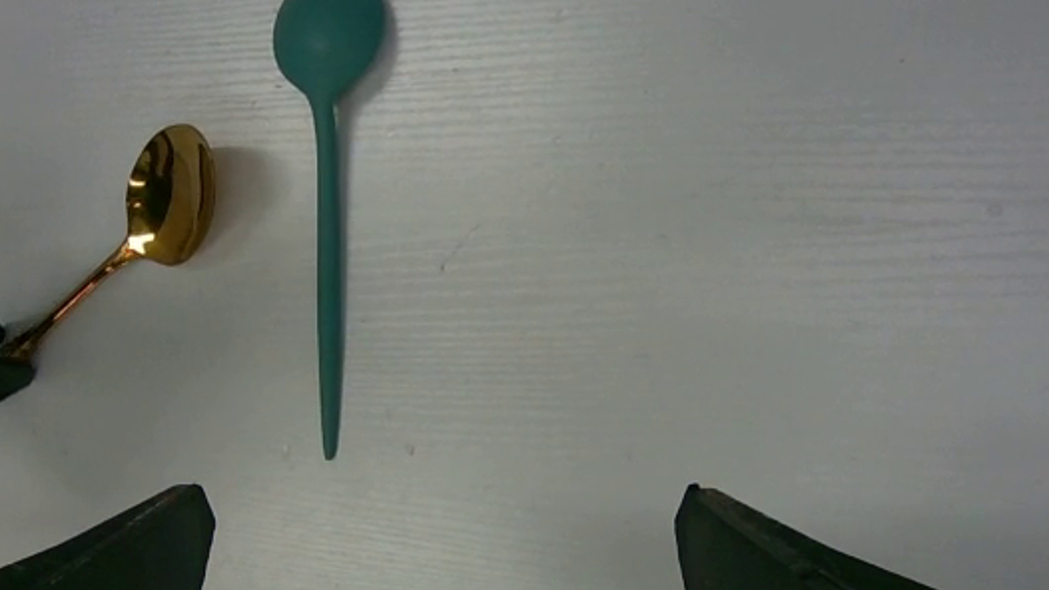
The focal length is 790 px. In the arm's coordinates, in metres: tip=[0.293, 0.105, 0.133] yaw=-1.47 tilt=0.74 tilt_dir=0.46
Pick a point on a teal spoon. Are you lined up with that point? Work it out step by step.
Teal spoon: at (332, 22)
Going straight down, the gripper lands at: (559, 390)
Offset right in the image ≈ -0.077 m
Offset up in the image ≈ 0.124 m
Image right, in the arm's axes = (cos(yaw), sin(yaw)) = (cos(-1.47), sin(-1.47)) = (0.101, -0.995)
Image up, in the arm's axes = (-sin(yaw), cos(yaw)) = (0.995, 0.101)
Move = offset right × image right + offset up × image up = -0.077 × (0.101, -0.995) + 0.124 × (0.995, 0.101) = (0.116, 0.089) m
New position = tip + move = (0.293, 0.105) + (0.116, 0.089) = (0.409, 0.194) m
Distance to move = √(0.116² + 0.089²) = 0.146 m
Lined up (within 0.02 m)? 0.146 ≥ 0.02, so no
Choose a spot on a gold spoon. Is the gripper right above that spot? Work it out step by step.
Gold spoon: at (172, 178)
Going straight down, the gripper lands at: (559, 390)
Offset right in the image ≈ -0.131 m
Offset up in the image ≈ 0.074 m
Image right, in the arm's axes = (cos(yaw), sin(yaw)) = (cos(-1.47), sin(-1.47)) = (0.101, -0.995)
Image up, in the arm's axes = (-sin(yaw), cos(yaw)) = (0.995, 0.101)
Move = offset right × image right + offset up × image up = -0.131 × (0.101, -0.995) + 0.074 × (0.995, 0.101) = (0.060, 0.138) m
New position = tip + move = (0.293, 0.105) + (0.060, 0.138) = (0.353, 0.243) m
Distance to move = √(0.060² + 0.138²) = 0.150 m
Lined up (within 0.02 m)? 0.150 ≥ 0.02, so no
